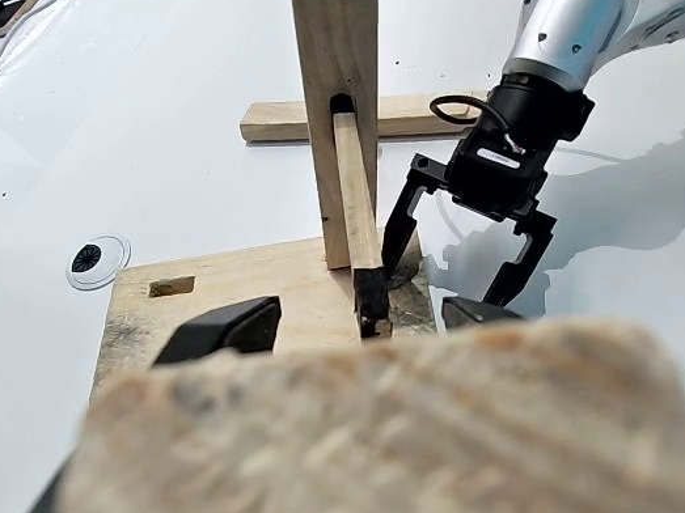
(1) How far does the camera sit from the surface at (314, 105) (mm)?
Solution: It's 184 millimetres away.
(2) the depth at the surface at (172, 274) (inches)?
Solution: 12.3 inches from the camera.
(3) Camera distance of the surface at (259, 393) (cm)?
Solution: Looks like 5.3 centimetres.
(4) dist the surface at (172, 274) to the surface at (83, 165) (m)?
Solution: Roughly 0.183 metres in a straight line.
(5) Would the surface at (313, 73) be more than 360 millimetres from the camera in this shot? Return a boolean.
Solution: False
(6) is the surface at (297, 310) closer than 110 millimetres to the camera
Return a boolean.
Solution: False
